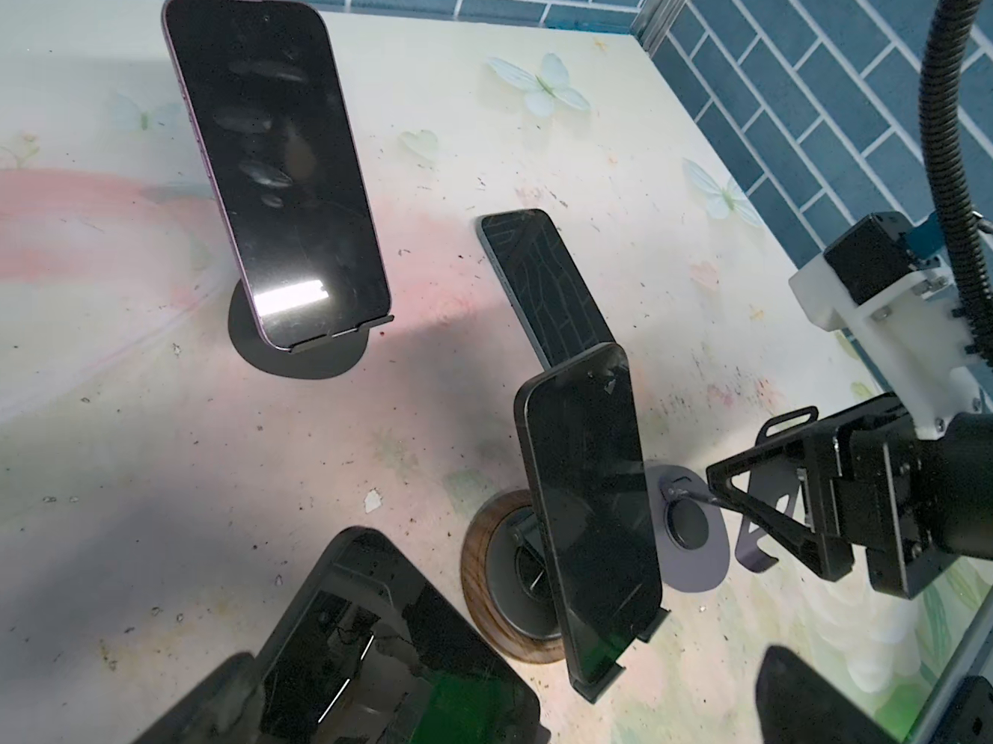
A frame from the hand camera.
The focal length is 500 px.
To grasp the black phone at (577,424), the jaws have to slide right.
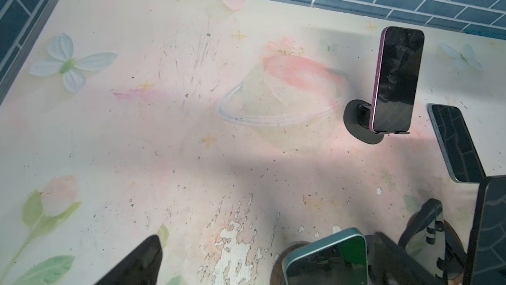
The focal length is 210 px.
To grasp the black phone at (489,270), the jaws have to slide right.
